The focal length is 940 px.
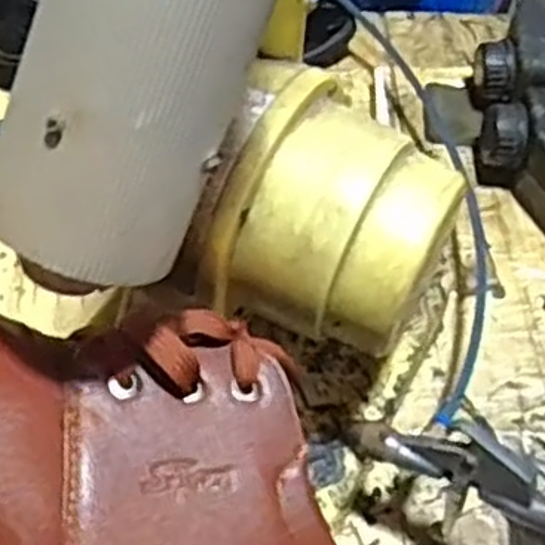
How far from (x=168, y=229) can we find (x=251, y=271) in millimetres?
125

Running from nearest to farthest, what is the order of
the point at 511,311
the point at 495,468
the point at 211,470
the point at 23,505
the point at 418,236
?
the point at 23,505 < the point at 211,470 < the point at 418,236 < the point at 495,468 < the point at 511,311

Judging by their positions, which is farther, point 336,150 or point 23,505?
point 336,150

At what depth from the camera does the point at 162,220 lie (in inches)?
10.83

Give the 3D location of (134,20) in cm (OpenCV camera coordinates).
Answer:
(-3.6, -6.7, 24.2)

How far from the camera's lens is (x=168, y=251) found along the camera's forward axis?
0.285 metres

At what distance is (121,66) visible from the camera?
0.247 m

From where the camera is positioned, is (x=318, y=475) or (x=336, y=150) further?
(x=318, y=475)

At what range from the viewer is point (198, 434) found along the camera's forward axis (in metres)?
0.330

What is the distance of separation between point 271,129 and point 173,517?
15.6 cm

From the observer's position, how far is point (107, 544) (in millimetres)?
307

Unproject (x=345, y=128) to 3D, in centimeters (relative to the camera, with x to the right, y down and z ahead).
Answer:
(3.2, -6.3, 40.7)

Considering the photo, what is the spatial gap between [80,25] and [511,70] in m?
0.466

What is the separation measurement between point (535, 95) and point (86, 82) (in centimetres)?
44.4

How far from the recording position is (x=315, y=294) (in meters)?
0.393

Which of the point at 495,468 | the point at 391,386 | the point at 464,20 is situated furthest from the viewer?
the point at 464,20

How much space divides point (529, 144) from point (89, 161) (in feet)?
1.378

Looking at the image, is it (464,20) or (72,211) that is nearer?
(72,211)

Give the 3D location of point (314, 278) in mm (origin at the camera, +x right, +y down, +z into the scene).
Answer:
(17, 2, 389)

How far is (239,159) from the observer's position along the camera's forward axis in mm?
381

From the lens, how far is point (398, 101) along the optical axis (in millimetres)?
692

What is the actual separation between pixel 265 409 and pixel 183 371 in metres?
0.036

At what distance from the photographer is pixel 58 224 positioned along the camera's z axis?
0.265 m
